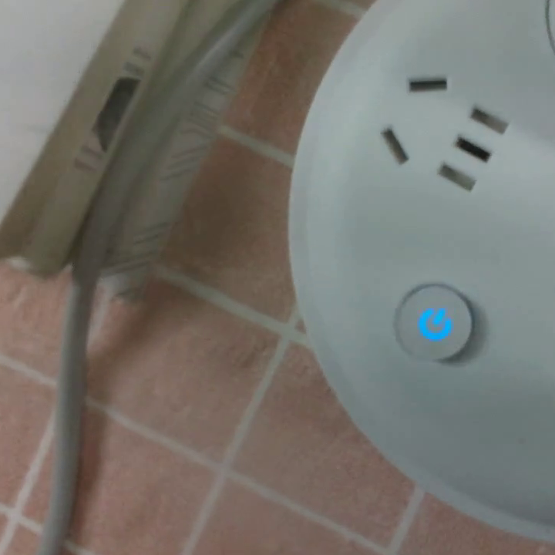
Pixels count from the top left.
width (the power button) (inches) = 0.6
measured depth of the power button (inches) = 5.9
